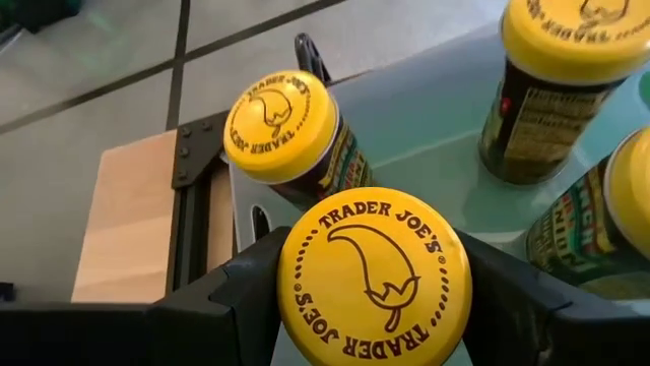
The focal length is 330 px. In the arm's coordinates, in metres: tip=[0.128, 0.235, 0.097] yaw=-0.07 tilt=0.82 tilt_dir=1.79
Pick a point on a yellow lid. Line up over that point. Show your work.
Yellow lid: pixel (376, 279)
Where the gripper would land: (358, 243)
Gap right in the image: about 0.010 m
Gap up in the image: about -0.015 m
Image right, in the arm's axes = (cos(yaw), sin(yaw)) = (cos(-0.07), sin(-0.07)) = (0.998, -0.070)
Image up, in the arm's axes = (-sin(yaw), cos(yaw)) = (0.070, 0.998)
Move = gap right * image right + gap up * image up = 0.010 * (0.998, -0.070) + (-0.015) * (0.070, 0.998) = (0.009, -0.016) m
Goal = tip + move = (0.128, 0.235) + (0.009, -0.016) = (0.137, 0.219) m
Length of the move = sqrt(0.009^2 + (-0.016)^2) = 0.018 m
Lined up already (within 0.02 m)? 0.018 < 0.02, so yes
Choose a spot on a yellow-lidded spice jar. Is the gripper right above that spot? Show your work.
Yellow-lidded spice jar: pixel (576, 41)
Where the gripper would land: (358, 243)
Gap right in the image: about 0.077 m
Gap up in the image: about 0.059 m
Image right, in the arm's axes = (cos(yaw), sin(yaw)) = (cos(-0.07), sin(-0.07)) = (0.998, -0.070)
Image up, in the arm's axes = (-sin(yaw), cos(yaw)) = (0.070, 0.998)
Move = gap right * image right + gap up * image up = 0.077 * (0.998, -0.070) + 0.059 * (0.070, 0.998) = (0.081, 0.053) m
Goal = tip + move = (0.128, 0.235) + (0.081, 0.053) = (0.209, 0.288) m
Length of the move = sqrt(0.081^2 + 0.053^2) = 0.097 m
Lined up (within 0.02 m)? 0.097 >= 0.02, so no
